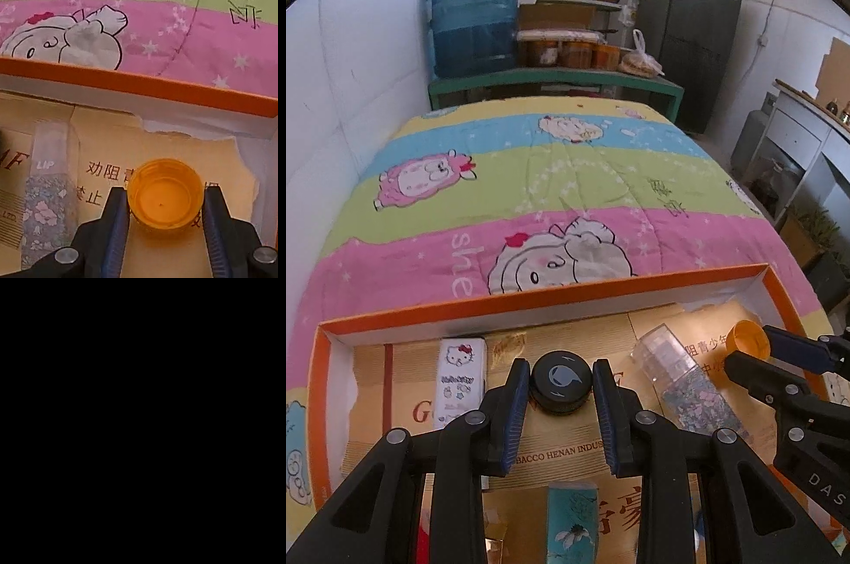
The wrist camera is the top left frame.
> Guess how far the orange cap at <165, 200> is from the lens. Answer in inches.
4.7 in.
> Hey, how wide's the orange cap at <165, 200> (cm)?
2.9 cm.
